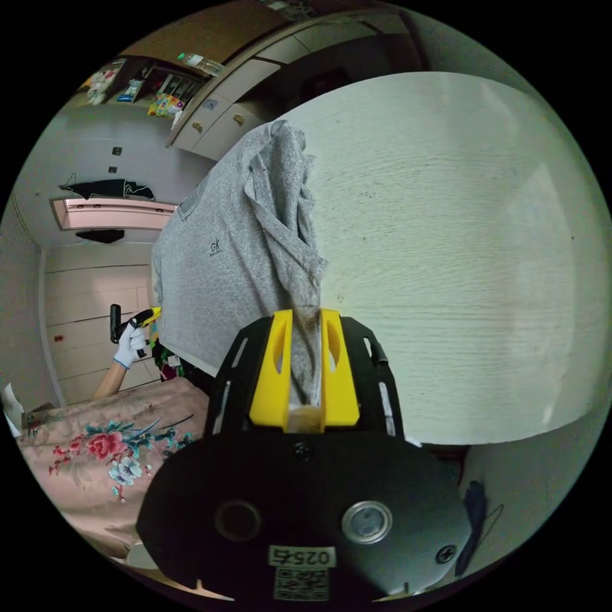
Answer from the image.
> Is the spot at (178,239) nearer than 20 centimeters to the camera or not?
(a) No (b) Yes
(a) No
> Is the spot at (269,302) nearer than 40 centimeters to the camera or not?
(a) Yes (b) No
(a) Yes
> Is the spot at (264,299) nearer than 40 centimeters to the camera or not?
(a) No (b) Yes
(b) Yes
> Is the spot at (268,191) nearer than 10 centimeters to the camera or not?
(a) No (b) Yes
(a) No
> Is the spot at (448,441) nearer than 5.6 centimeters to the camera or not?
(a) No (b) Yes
(a) No
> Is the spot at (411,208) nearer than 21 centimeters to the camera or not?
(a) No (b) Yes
(b) Yes
